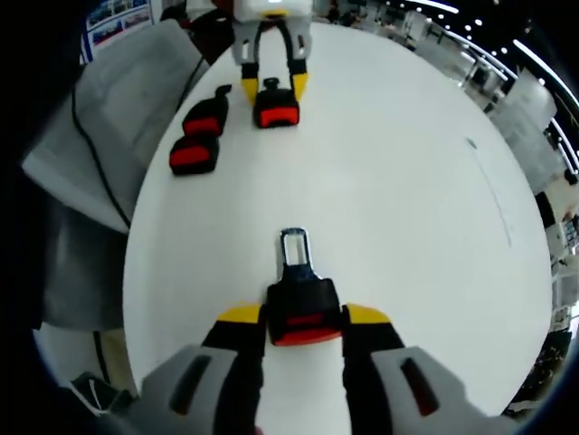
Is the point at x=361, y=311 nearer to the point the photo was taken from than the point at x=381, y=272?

yes

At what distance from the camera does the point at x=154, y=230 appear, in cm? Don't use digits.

fifteen centimetres

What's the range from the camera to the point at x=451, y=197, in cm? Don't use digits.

twenty centimetres

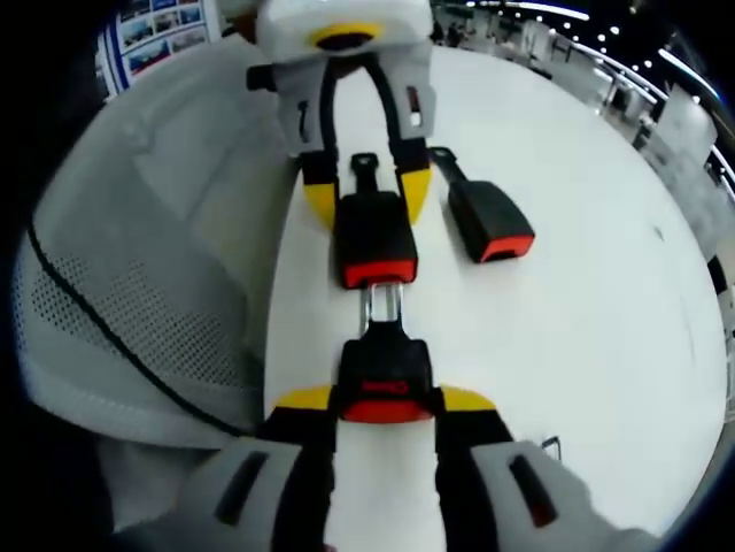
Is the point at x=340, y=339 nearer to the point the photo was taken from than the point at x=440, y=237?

yes

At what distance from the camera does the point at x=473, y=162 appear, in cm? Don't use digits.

twenty-four centimetres

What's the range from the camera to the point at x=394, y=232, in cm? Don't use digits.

fifteen centimetres

